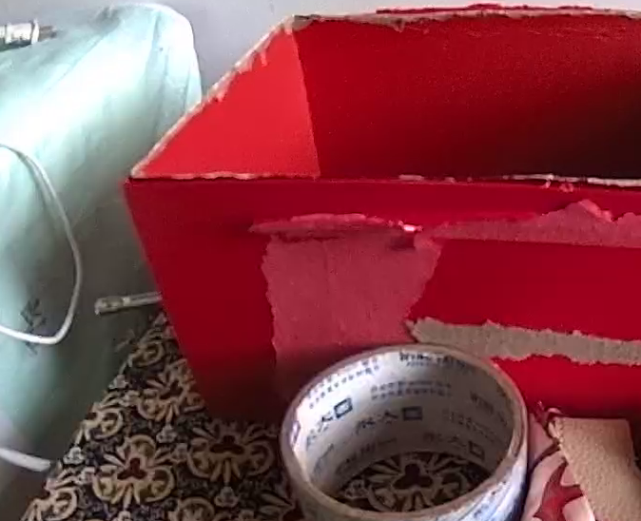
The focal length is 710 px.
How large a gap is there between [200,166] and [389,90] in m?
0.144

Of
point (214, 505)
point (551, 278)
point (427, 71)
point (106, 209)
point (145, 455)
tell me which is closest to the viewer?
point (551, 278)

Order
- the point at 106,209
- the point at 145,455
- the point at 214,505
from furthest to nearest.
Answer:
1. the point at 106,209
2. the point at 145,455
3. the point at 214,505

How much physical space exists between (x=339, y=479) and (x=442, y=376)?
0.211 feet

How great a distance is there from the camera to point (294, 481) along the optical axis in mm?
224

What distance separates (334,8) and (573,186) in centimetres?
36.7

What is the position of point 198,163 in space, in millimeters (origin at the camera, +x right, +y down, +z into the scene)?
(-55, -44, 313)

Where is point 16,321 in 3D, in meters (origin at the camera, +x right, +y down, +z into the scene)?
(-0.197, 0.031, 0.425)

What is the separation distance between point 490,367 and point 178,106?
37.5 centimetres

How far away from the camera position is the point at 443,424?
281 mm

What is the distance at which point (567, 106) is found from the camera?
383mm

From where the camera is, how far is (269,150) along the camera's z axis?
0.396m

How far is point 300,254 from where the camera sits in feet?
0.839

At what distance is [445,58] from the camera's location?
15.23 inches

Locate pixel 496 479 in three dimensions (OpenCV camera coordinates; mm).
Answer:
(54, 68, 207)

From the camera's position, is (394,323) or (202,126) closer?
(394,323)

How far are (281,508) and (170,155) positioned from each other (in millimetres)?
154

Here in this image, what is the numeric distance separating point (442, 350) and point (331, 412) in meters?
0.049

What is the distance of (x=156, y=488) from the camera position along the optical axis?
307mm

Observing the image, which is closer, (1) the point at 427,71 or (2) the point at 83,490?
(2) the point at 83,490

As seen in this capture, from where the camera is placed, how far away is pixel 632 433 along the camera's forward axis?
24.3cm

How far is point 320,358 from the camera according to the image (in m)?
0.286
